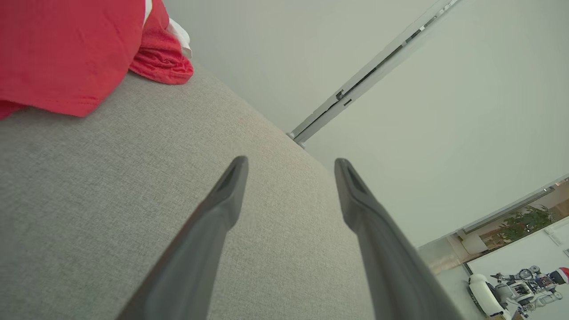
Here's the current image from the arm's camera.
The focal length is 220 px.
> For this image, determine the depth of the surface at <100, 229>. Measure in mm.
approximately 158 mm
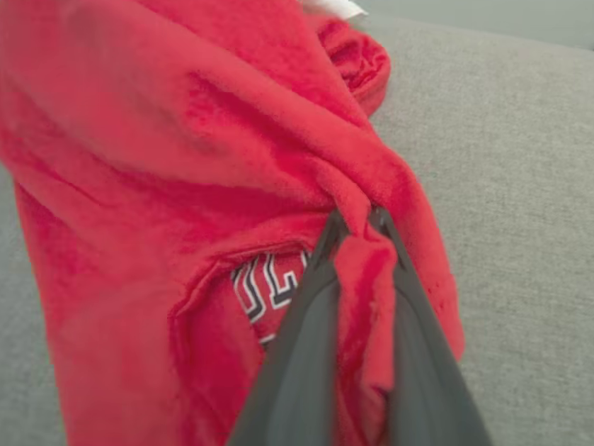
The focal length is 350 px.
> For this image, determine the depth of the surface at <416, 118>. Measure in mm.
approximately 199 mm
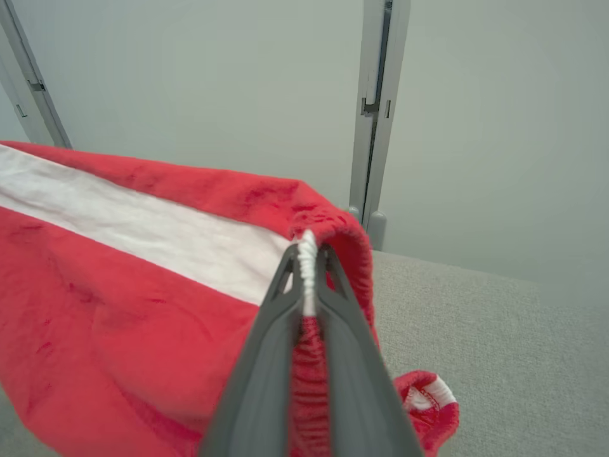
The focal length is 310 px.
> For this image, determine the depth of the surface at <431, 65>. Measure in mm.
approximately 574 mm
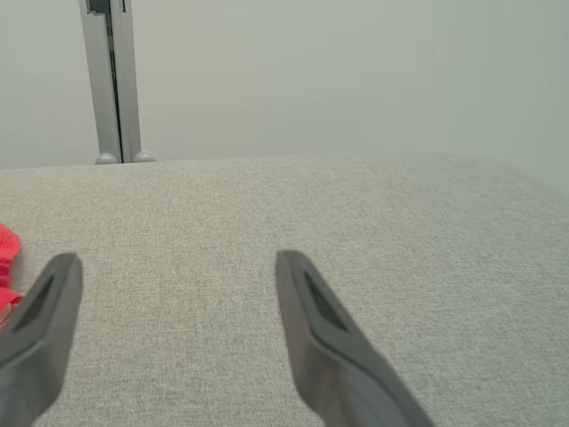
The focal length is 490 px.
> For this image, determine the depth of the surface at <528, 405>. Measure in mm.
approximately 266 mm
